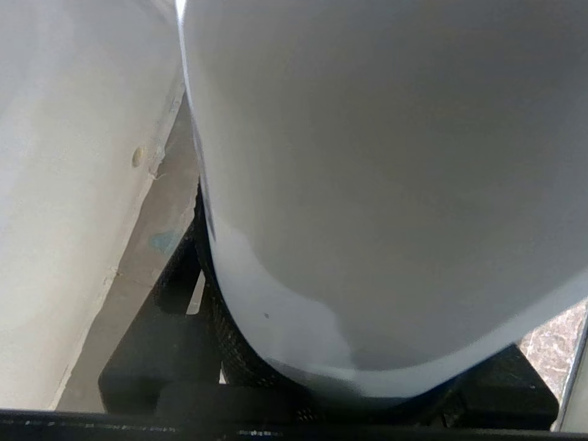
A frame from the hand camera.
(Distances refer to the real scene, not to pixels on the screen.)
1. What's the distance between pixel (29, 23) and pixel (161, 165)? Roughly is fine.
approximately 173 millimetres
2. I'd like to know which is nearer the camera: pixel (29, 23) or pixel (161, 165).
pixel (29, 23)
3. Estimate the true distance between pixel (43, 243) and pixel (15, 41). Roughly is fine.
approximately 124 millimetres
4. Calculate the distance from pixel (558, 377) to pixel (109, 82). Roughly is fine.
approximately 402 millimetres
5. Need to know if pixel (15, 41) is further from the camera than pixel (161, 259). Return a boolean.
false
